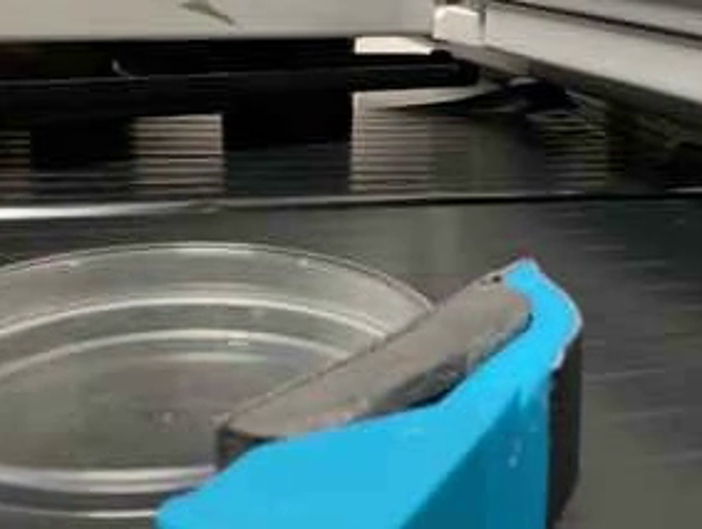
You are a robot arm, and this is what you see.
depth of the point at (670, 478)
around 20.1 cm

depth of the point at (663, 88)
around 39.0 cm

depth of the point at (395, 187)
around 39.8 cm

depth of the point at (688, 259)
around 33.2 cm

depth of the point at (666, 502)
around 19.2 cm

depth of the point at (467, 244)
around 33.7 cm

